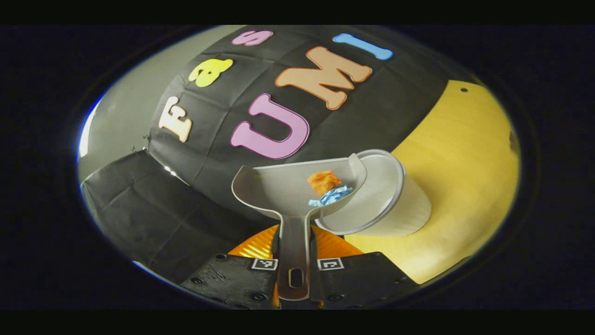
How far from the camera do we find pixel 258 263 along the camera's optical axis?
0.063 metres

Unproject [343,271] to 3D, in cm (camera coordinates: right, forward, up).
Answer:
(2.4, 5.5, -6.0)

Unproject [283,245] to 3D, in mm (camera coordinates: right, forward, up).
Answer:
(-11, 98, -67)

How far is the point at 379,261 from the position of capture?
58mm

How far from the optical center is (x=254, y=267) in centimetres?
5.8

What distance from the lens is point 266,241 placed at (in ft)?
0.319

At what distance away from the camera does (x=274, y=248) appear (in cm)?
8.9

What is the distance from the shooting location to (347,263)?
0.203ft

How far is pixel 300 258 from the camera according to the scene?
8.8cm

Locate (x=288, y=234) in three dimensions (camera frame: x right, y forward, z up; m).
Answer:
(-0.007, 0.108, -0.060)

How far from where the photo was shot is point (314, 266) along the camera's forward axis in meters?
0.063

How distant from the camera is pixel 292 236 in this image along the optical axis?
0.349 feet
